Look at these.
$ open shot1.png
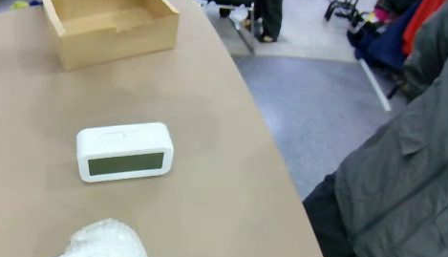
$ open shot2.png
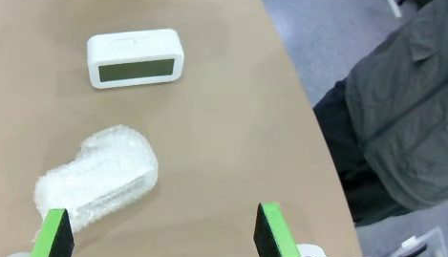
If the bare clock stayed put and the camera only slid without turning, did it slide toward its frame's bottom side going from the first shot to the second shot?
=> yes
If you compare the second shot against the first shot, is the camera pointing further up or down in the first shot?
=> up
